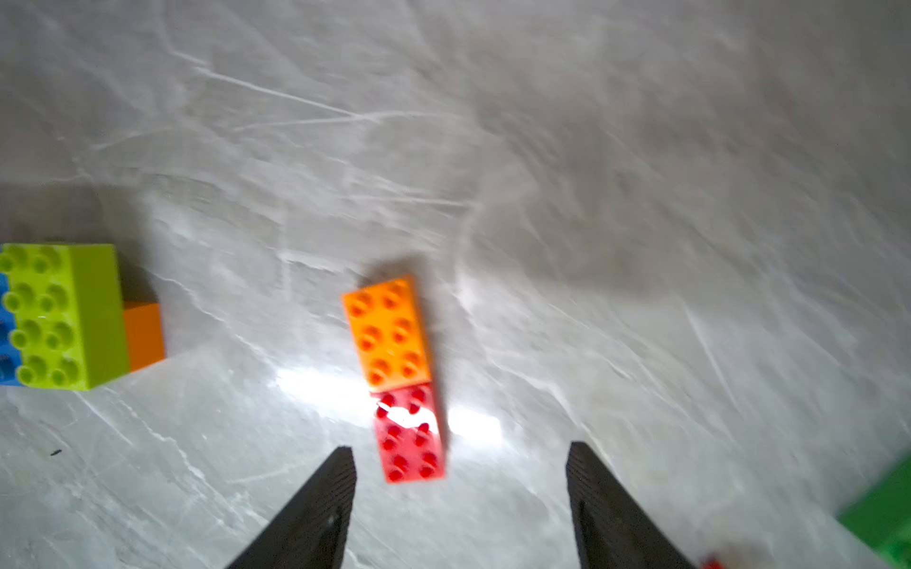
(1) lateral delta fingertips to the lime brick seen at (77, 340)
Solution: My estimate is 17.4 cm to the left.
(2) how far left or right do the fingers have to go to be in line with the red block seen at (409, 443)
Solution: It's 2.3 cm to the left.
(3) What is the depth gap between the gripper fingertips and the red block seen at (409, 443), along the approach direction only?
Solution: Approximately 4.9 cm.
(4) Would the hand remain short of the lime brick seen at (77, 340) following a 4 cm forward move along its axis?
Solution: yes
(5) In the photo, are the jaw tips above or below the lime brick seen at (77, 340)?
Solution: In the photo, the jaw tips are below the lime brick seen at (77, 340).
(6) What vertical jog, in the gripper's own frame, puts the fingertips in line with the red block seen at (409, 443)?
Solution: It's 5.3 cm down.
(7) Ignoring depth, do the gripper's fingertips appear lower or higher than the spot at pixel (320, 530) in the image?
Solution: In the image, the gripper's fingertips appear higher than the spot at pixel (320, 530).
